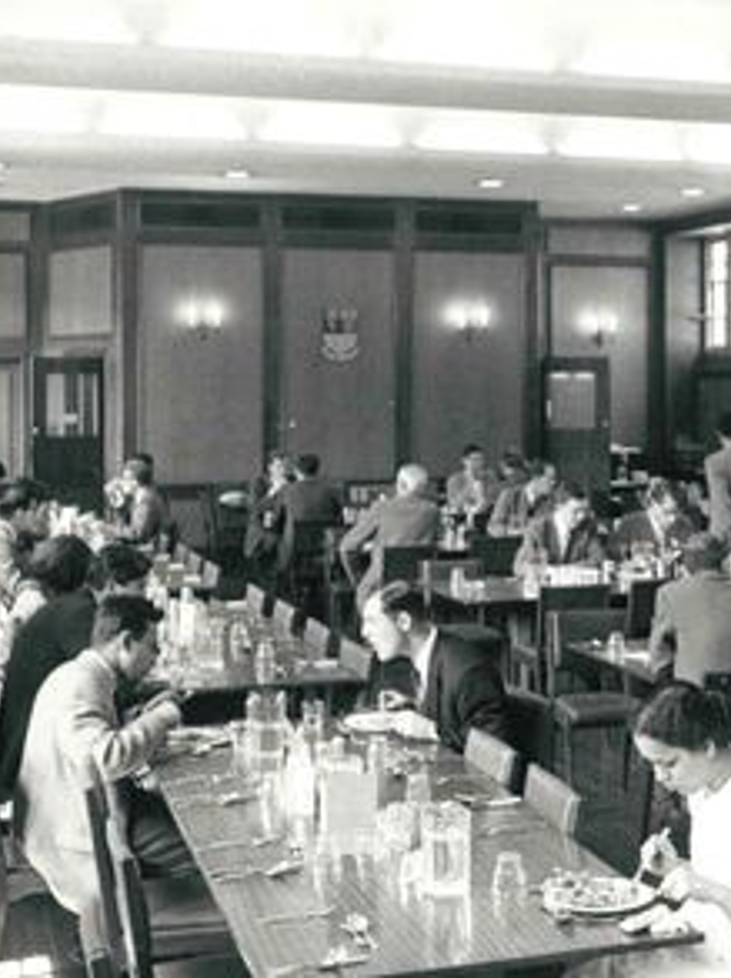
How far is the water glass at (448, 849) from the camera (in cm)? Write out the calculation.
Endpoints: (445, 801), (445, 897)
Actual size ≈ 21.5 cm
Size in the image = 897 - 801 = 96 px
Focal length ≈ 1610 px
Depth = focal length × actual size / size in the image = 1610 × 21.5 / 96 = 360.6 cm
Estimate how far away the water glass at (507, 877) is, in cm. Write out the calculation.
Endpoints: (509, 850), (509, 901)
Actual size ≈ 11.3 cm
Size in the image = 901 - 850 = 51 px
Depth = focal length × actual size / size in the image = 1610 × 11.3 / 51 = 356.7 cm
